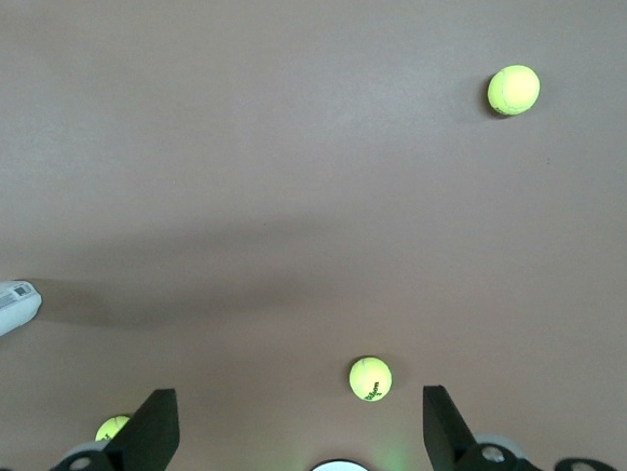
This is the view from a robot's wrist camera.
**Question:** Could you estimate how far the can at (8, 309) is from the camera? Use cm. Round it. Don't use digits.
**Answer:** sixty-three centimetres

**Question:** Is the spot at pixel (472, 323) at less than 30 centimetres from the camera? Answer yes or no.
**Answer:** no

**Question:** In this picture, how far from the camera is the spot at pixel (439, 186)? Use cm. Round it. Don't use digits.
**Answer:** sixty-four centimetres

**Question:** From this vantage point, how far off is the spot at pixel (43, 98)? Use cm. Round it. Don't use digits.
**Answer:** sixty-four centimetres

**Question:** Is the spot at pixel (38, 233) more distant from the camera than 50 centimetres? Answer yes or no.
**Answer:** yes

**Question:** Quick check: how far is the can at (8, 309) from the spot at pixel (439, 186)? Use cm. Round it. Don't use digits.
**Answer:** sixty-seven centimetres

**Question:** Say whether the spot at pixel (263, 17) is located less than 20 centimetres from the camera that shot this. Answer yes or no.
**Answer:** no

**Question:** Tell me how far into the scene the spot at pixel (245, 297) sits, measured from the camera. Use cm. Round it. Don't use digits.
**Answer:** sixty-nine centimetres

